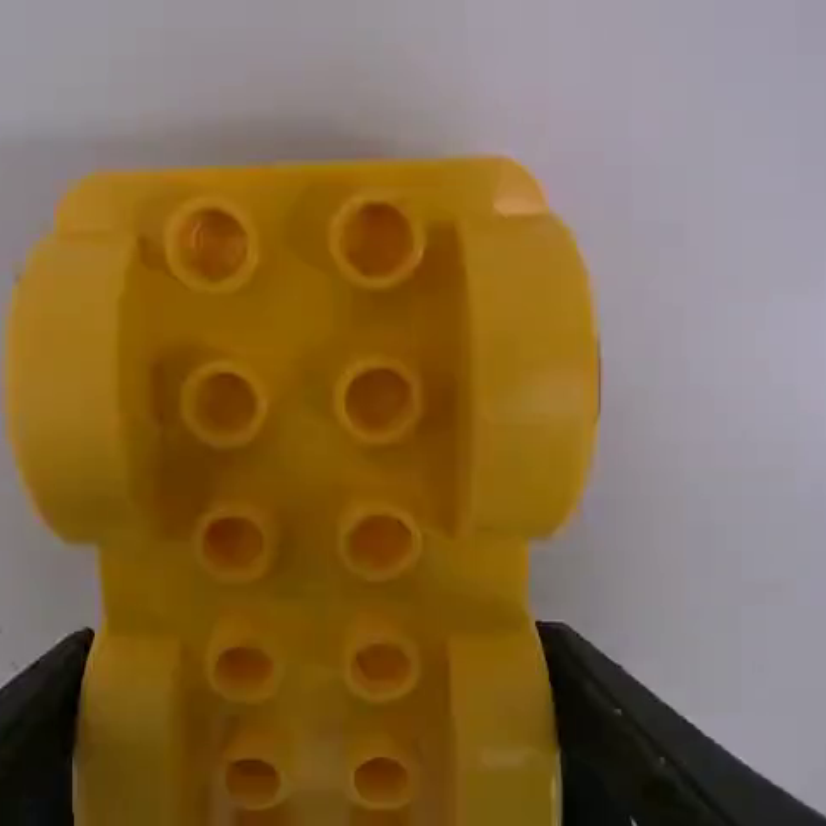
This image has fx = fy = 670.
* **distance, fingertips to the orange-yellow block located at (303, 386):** 2 inches
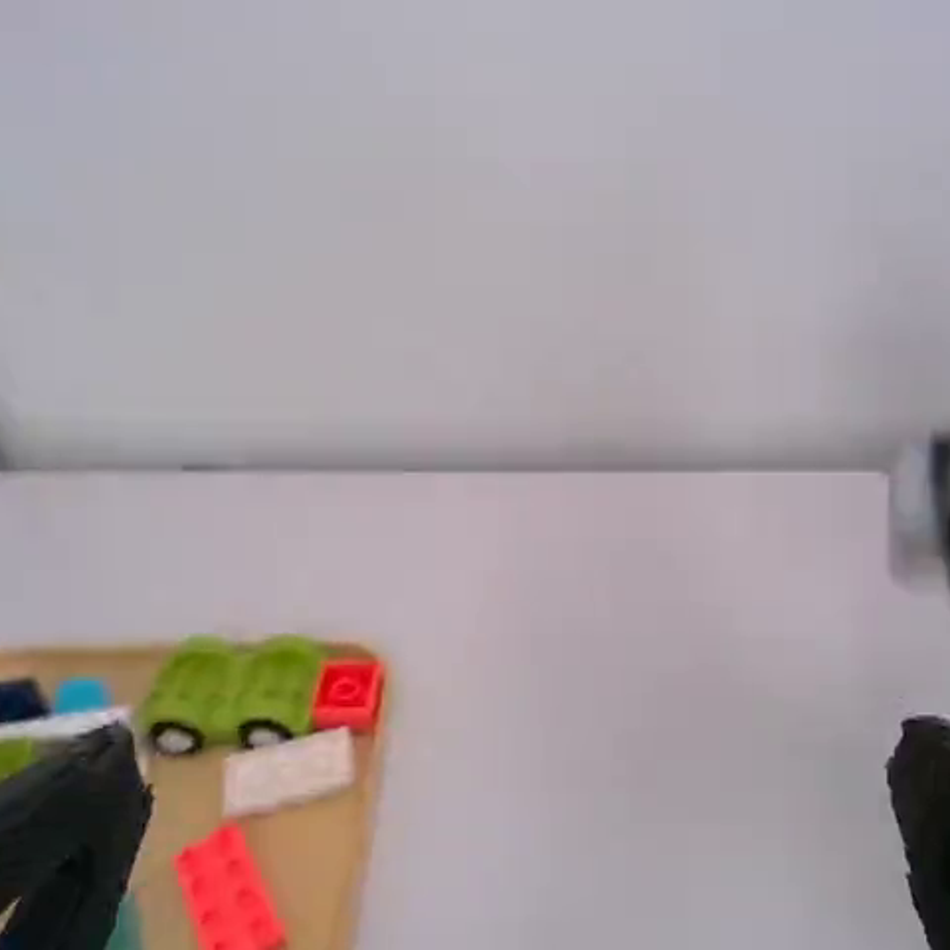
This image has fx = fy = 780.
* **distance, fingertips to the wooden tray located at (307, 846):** 13 inches
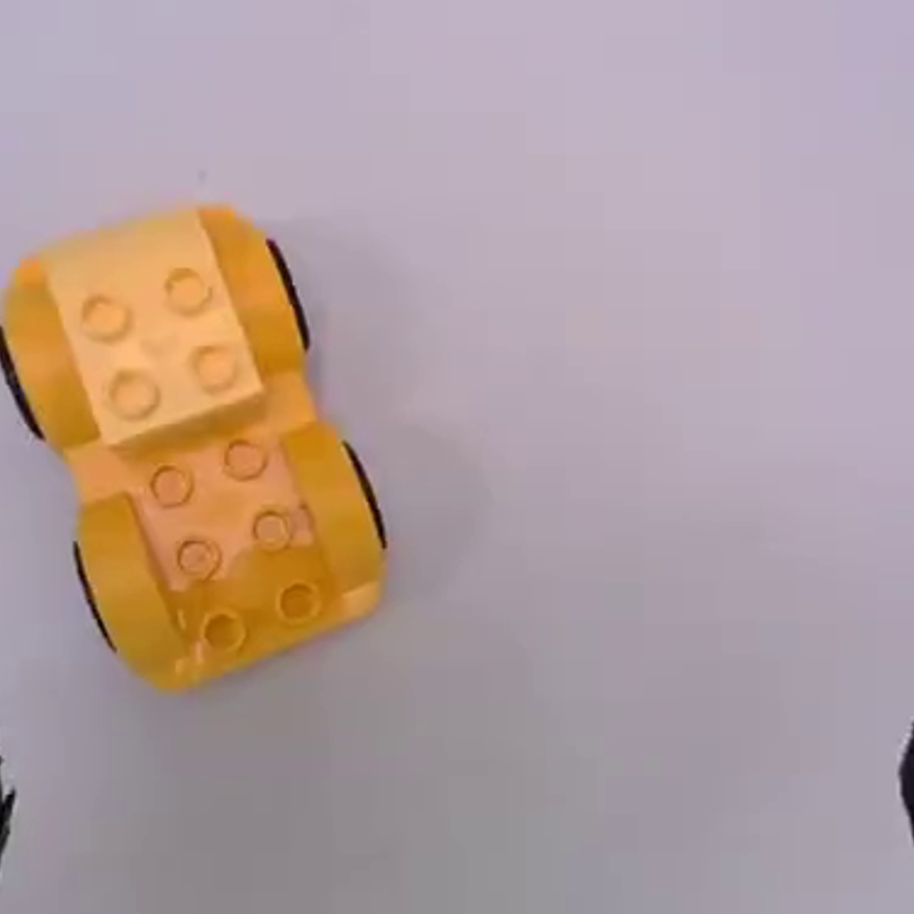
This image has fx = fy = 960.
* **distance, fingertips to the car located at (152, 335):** 5 inches
